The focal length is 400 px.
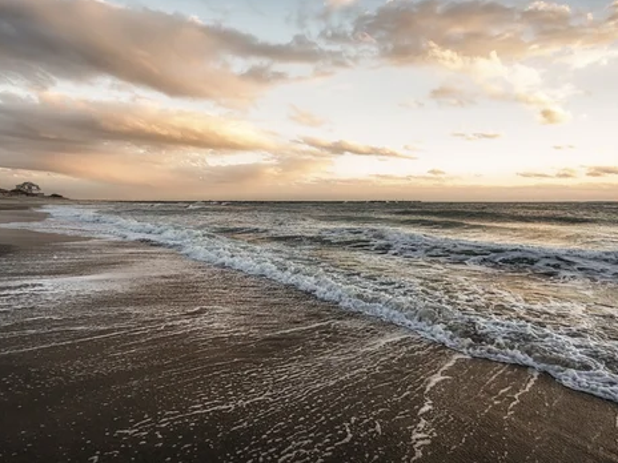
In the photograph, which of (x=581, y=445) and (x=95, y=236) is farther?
(x=95, y=236)

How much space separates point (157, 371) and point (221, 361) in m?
0.72

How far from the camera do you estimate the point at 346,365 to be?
15.2 ft

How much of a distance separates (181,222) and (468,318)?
2595 centimetres

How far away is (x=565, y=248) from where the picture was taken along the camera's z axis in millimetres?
16773

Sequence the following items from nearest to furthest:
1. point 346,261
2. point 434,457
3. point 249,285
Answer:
point 434,457 < point 249,285 < point 346,261

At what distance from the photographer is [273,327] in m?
5.99

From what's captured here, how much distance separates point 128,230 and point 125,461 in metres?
20.8

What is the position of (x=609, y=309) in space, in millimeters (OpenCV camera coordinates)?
(5594, 1464, 7577)

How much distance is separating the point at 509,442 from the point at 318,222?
1140 inches

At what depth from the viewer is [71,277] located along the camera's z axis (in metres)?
8.72

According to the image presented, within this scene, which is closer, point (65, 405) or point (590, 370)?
point (65, 405)

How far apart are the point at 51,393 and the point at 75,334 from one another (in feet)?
5.69

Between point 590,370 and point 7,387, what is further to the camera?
point 590,370

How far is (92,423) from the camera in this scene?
10.3 feet

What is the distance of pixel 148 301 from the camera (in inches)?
281

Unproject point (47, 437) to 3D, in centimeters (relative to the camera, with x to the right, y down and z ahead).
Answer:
(-197, 155, 293)

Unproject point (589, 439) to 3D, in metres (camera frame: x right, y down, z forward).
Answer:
(2.34, 1.75, 3.36)

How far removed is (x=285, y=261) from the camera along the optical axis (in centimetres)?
1201

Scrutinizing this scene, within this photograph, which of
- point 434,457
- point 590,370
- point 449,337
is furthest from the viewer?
point 449,337

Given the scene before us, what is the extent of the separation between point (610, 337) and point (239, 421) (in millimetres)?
5535

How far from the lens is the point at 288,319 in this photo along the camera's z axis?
6429 millimetres

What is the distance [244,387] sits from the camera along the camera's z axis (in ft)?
13.0
